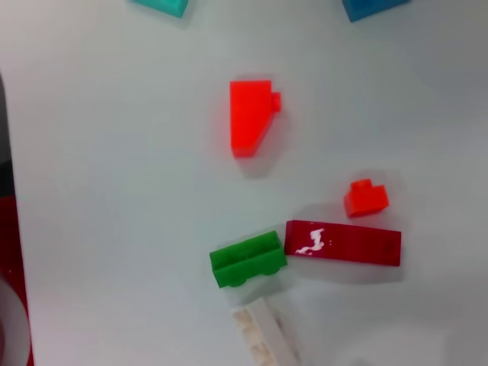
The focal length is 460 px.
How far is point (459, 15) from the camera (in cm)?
22.3
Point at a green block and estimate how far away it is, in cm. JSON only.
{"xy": [258, 255], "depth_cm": 19.2}
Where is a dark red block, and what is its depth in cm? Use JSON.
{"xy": [324, 240], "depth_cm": 19.6}
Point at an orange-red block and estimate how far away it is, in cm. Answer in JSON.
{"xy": [255, 103], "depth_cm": 20.5}
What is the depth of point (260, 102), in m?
0.205
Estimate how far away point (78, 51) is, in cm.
22.7
